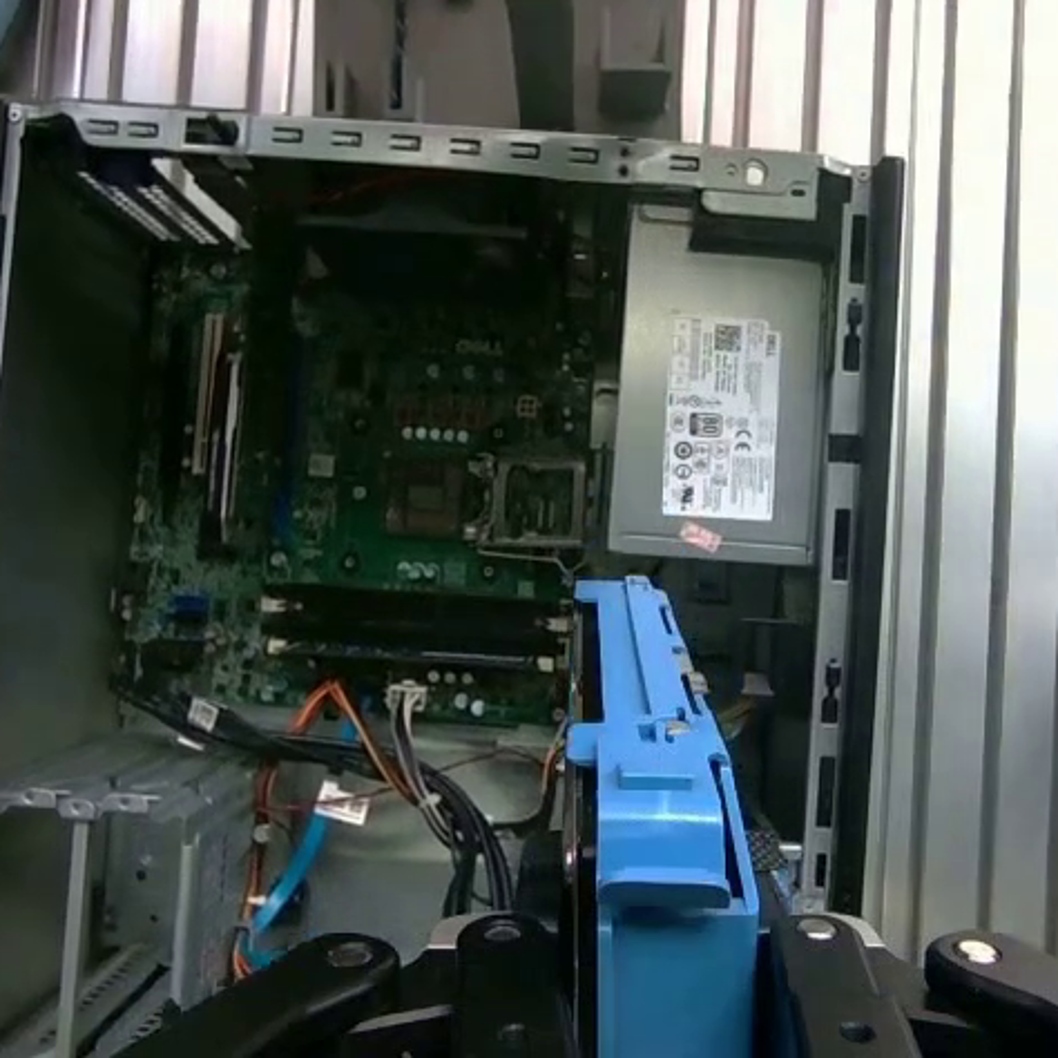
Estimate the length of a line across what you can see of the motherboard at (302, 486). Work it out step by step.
Real size ~ 24.2 cm
Opposite edges: (136, 469), (583, 515)
Apparent size = sqrt((583 - 136)**2 + (515 - 469)**2) = 449 px
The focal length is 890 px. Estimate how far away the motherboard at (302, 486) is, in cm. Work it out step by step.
Depth = focal length * real size / apparent size = 890 * 24.2 / 449 = 48.0 cm
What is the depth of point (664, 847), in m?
0.121
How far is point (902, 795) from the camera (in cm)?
49.7
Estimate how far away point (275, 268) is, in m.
0.445
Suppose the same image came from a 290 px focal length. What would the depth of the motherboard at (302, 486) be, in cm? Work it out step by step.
Depth = focal length * real size / apparent size = 290 * 24.2 / 449 = 15.6 cm
